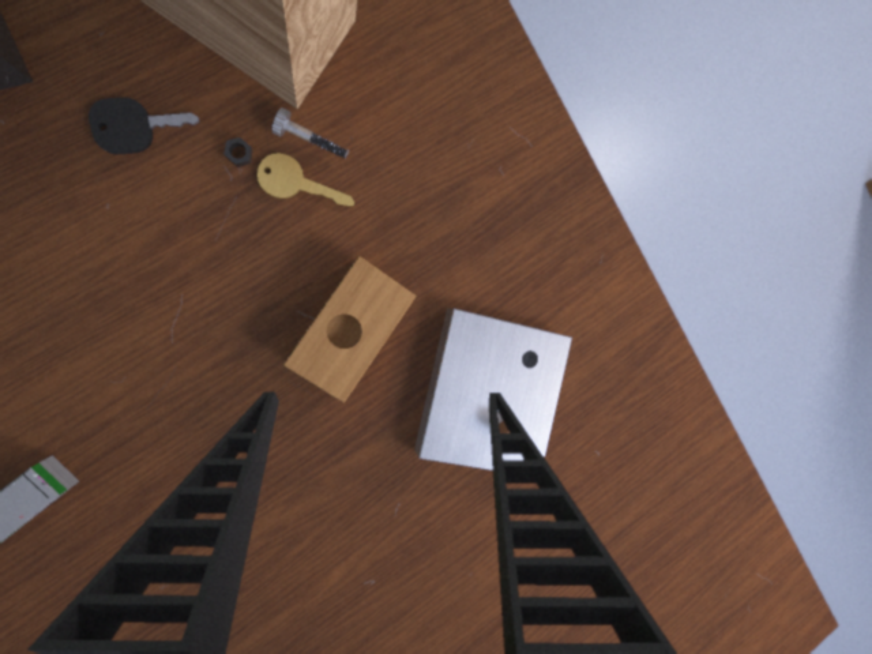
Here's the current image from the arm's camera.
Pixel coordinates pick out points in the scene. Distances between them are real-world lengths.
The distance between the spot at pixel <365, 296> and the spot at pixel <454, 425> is 93 mm.
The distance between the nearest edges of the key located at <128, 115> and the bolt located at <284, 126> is 39 mm.
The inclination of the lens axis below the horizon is 76 deg.
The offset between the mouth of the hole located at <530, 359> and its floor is 14 mm.
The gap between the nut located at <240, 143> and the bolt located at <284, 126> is 14 mm.
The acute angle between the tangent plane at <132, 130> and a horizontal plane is 0 deg.
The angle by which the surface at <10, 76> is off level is 90 deg.
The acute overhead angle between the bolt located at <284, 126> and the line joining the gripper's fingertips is 23 deg.
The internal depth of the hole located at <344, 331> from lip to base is 11 mm.
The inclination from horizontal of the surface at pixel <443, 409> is 0 deg.
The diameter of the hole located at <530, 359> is 11 mm.
